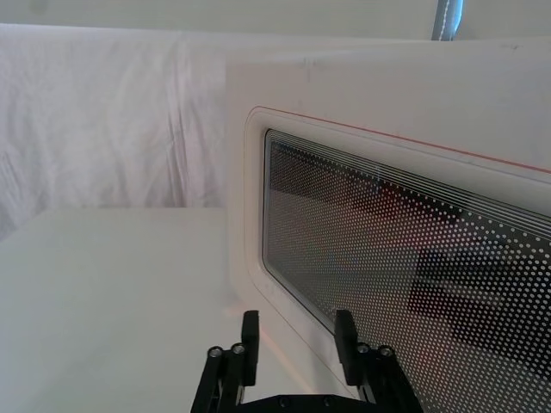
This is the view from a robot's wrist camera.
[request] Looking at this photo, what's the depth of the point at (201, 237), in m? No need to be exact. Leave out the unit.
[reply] 0.53
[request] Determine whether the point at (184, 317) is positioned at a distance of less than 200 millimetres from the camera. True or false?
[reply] False.
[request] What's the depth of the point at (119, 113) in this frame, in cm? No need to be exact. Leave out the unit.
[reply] 63
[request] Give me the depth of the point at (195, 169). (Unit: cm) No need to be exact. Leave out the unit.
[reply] 68
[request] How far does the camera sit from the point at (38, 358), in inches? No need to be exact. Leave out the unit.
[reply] 12
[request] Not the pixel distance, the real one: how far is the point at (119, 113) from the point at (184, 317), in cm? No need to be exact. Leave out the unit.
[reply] 44
